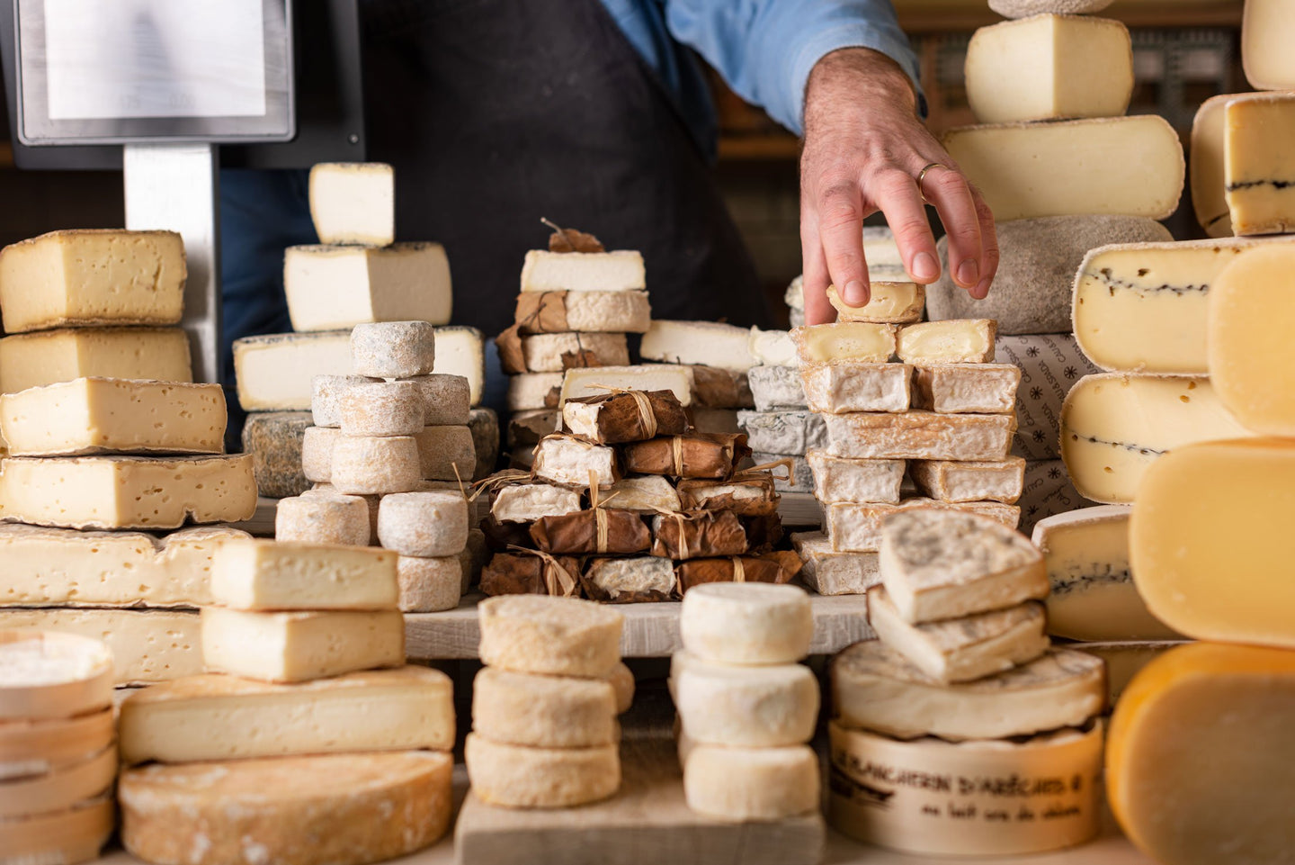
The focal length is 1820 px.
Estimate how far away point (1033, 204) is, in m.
1.46
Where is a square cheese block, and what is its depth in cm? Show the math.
Pixel: (1073, 166)
Edges: (953, 158), (1183, 169)
Apparent span = sqrt((1183 - 953)^2 + (169 - 158)^2) = 230 px
Physical span: about 18.4 cm
Distance from the camera = focal length * physical span / apparent span = 1820 * 18.4 / 230 = 145.6 cm
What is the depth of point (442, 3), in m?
1.94
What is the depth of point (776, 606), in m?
1.01
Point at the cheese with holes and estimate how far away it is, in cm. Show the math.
Pixel: (302, 703)
Edges: (118, 726), (452, 708)
Apparent span = sqrt((452 - 118)^2 + (726 - 708)^2) = 334 px
Physical span: about 19.6 cm
Distance from the camera = focal length * physical span / apparent span = 1820 * 19.6 / 334 = 106.8 cm
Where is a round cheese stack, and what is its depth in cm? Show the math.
Pixel: (968, 791)
Edges: (830, 794), (1100, 794)
Apparent span = 1100 - 830 = 270 px
Physical span: about 15.0 cm
Distance from the camera = focal length * physical span / apparent span = 1820 * 15.0 / 270 = 101.1 cm
